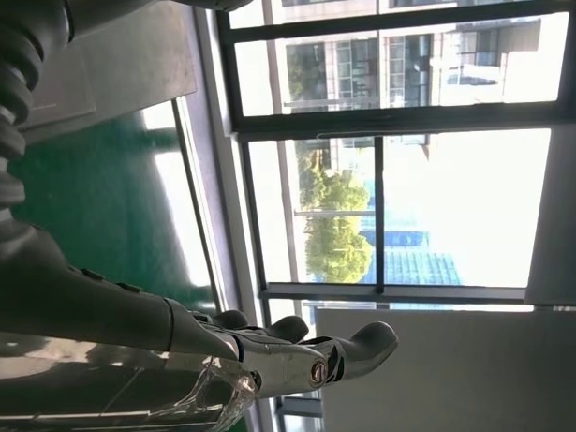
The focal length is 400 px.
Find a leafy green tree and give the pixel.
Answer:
(334, 234)

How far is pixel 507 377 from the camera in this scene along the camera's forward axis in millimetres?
1682

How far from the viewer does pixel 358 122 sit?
1723mm

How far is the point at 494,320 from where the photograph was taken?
1660mm

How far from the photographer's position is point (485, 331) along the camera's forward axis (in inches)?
65.90

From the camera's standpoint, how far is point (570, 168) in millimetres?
1483

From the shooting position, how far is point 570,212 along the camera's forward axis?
1515 millimetres

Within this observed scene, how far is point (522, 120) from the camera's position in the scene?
154.6cm
